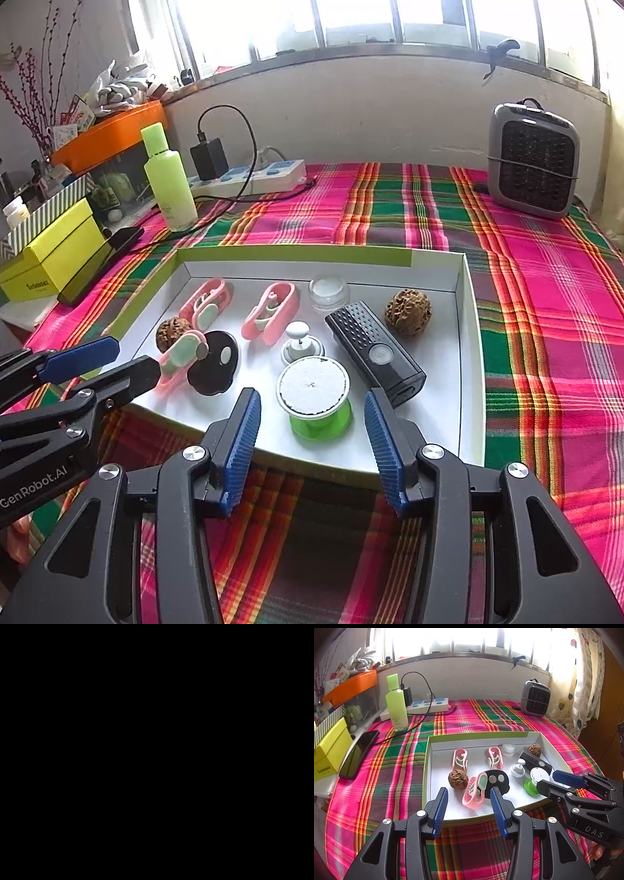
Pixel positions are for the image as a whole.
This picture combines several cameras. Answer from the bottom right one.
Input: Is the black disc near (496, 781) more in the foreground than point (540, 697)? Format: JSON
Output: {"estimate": true}
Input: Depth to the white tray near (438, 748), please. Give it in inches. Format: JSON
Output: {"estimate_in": 8.7}
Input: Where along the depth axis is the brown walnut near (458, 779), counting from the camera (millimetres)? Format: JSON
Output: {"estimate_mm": 155}
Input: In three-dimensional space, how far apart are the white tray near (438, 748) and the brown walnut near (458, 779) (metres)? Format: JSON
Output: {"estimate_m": 0.092}
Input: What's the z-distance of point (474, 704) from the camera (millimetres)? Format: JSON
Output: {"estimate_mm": 419}
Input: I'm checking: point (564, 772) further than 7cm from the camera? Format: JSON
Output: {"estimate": true}
